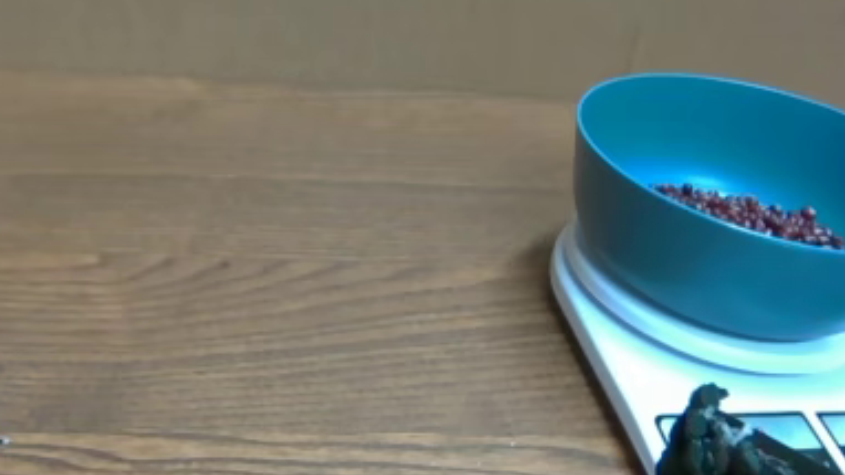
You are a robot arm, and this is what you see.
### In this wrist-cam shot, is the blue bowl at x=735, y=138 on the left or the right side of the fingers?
right

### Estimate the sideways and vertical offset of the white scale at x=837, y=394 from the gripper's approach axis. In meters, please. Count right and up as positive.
(0.218, -0.145)

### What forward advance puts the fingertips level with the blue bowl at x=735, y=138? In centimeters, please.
30.6

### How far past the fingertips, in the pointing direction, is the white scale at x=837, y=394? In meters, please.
0.167

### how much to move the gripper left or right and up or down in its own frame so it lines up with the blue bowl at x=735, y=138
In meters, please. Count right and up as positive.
(0.226, -0.082)

